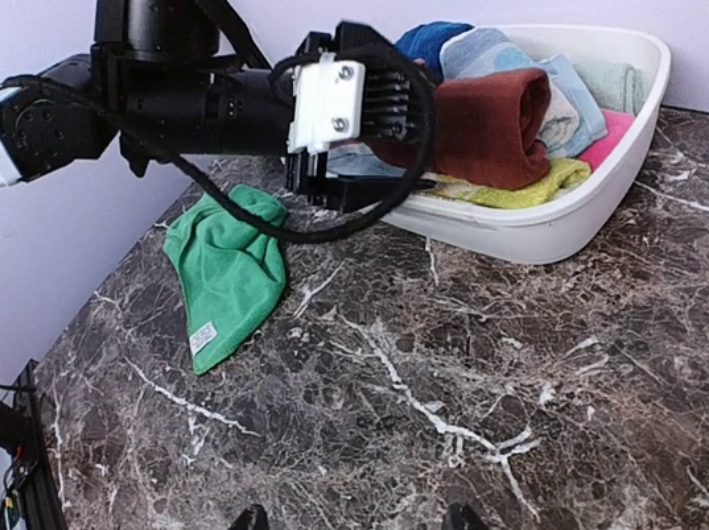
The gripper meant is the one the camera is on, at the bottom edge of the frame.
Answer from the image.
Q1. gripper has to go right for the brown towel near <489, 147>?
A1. yes

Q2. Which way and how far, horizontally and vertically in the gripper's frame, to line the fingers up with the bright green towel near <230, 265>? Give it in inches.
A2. 5.4 in to the left; 3.5 in down

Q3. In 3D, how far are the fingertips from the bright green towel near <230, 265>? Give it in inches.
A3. approximately 16.5 in

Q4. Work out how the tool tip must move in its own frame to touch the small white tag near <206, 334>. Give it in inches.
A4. 6.1 in to the left; 5.7 in down; 13.0 in forward

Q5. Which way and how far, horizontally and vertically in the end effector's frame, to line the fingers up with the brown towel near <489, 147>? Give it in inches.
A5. 3.2 in to the right; 2.3 in up

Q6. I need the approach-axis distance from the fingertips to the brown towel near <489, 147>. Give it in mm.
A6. approximately 212 mm

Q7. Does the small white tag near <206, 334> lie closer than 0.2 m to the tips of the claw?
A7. no

